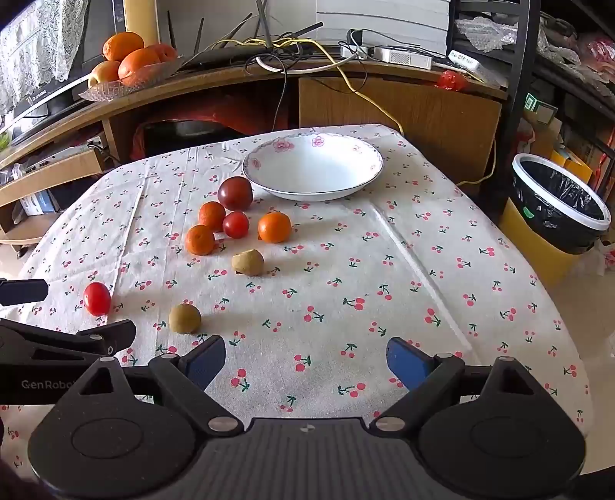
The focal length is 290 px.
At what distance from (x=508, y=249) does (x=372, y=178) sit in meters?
0.17

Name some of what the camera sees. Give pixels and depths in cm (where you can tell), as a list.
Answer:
- red cherry tomato [97,299]: 21.0 cm
- dark red tomato [235,193]: 31.0 cm
- black liner [556,225]
- tan longan [248,262]: 24.6 cm
- white floral bowl [313,165]: 38.9 cm

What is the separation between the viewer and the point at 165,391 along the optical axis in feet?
0.22

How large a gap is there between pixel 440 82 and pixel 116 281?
617mm

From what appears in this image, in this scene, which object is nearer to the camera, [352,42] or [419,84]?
[419,84]

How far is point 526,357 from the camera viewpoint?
7.14 inches

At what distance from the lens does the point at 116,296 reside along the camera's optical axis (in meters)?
0.24

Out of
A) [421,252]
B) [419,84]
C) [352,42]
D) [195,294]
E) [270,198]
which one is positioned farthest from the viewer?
[352,42]

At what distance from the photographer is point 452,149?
520 mm

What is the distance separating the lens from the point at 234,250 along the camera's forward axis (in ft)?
0.94

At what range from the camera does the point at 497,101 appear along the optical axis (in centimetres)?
44.9

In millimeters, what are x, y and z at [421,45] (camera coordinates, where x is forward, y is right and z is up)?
(591, 324, 660)

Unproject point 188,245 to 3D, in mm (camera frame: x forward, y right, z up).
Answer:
(268, -122, 26)

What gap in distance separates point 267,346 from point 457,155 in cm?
56.8

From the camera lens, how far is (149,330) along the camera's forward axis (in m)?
0.22

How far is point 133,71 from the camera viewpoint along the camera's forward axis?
1.123 feet

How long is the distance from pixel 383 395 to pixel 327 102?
49.4 cm

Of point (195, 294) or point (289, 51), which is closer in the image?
point (195, 294)
